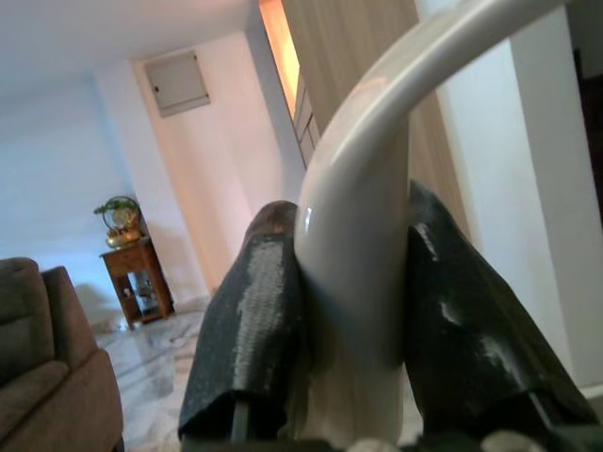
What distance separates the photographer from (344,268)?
0.210 ft

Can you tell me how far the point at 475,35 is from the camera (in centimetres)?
9.1

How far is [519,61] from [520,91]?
0.069 meters

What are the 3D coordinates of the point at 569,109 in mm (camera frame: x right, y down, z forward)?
(648, -267, 919)

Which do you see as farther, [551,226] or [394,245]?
[551,226]

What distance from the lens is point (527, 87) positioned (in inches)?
35.71

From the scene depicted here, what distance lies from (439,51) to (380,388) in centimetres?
7.9

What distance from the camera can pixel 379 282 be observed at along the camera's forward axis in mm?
64

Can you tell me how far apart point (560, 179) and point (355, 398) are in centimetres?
108.1

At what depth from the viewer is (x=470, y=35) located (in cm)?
9.1

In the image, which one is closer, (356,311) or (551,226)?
(356,311)

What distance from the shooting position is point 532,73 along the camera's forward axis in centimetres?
90.3

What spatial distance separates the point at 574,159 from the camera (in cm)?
93.6

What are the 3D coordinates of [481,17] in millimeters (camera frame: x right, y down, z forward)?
(42, -47, 88)

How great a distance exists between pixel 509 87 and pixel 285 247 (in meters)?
1.048

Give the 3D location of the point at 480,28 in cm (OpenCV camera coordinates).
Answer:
(4.2, -4.5, 8.9)

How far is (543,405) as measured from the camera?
0.079 m

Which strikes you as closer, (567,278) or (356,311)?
(356,311)

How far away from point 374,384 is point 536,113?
1050 mm

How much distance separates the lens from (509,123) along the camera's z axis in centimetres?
96.3
